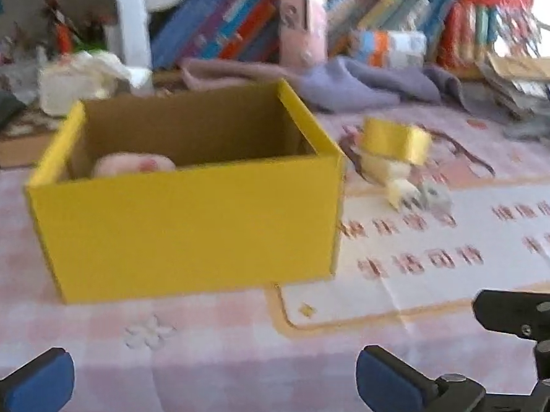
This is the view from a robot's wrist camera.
The real-world width of the yellow cardboard box at (247, 208) is close to 23.5 cm.
